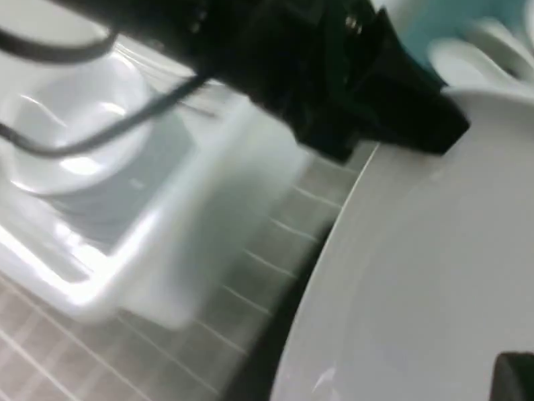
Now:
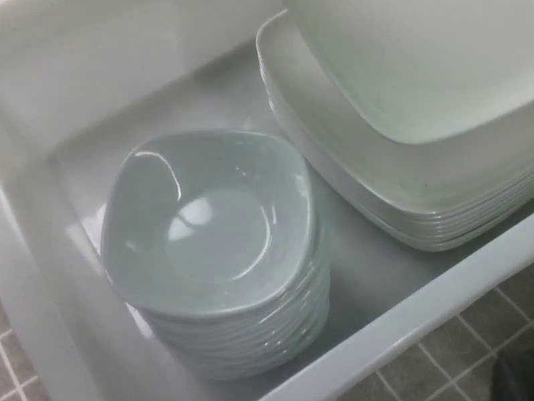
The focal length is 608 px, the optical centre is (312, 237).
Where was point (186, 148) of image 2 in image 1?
[55, 90]
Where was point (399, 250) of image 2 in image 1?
hidden
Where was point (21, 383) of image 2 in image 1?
[5, 337]
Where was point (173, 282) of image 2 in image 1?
[70, 174]
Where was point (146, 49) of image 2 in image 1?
[26, 68]
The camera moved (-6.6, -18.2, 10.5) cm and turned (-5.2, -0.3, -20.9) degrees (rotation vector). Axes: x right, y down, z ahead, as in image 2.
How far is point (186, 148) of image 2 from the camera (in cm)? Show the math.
Same point in image 1: (55, 90)
Lens distortion: small
Corrected for the turn = (55, 90) rotated by (5.2, 0.3, 20.9) degrees = (132, -54)
Shift in y = -54 - 148 = -202 px
Pixels from centre = -54 - 237 = -291 px
Depth = (focal length * move down - pixels from centre * move ahead) / shift = (608 * (-18.2) - (-291) * 10.5) / (-202) = (-11065.6 - (-3055.5)) / (-202) = -8010.1 / (-202) = 39.7 cm
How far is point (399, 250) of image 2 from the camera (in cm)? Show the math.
Same point in image 1: hidden, so can't triangulate
Depth by eye ≈ 50.3 cm
